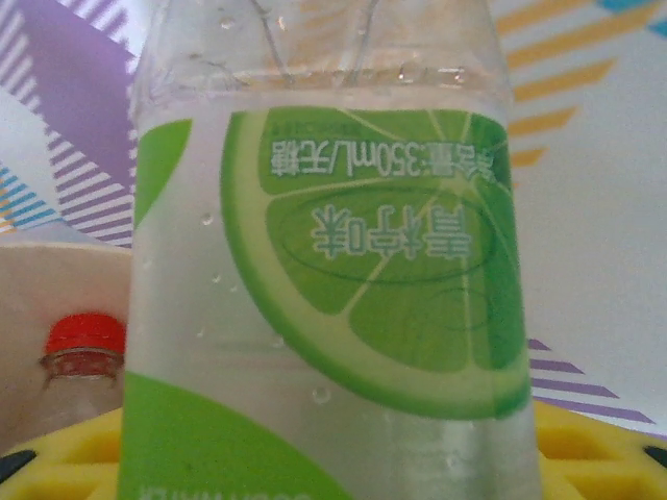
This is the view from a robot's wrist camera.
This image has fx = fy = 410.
1. Is the camera closer to the spot at (572, 393) than to the red cap seen at (83, 335)? (Y/N)
Y
2. Not the pixel distance, the real one: how far is the red cap seen at (83, 335) from the green lime label seen at (334, 271)? A rough figure will do. Spell it out.
sixteen centimetres
3. I need to know: is the green lime label seen at (334, 271) over 10 centimetres from the camera? (Y/N)
N
4. What distance is the spot at (53, 115) from the camera at? A rough figure will do. Spell it out.
twenty-five centimetres
5. Which sits in front relative to the camera, the spot at (577, 78) or the spot at (45, 58)?
the spot at (577, 78)
6. For this image, is the camera closer to the spot at (81, 375) or not, when compared with the spot at (484, 228)? (Y/N)
N
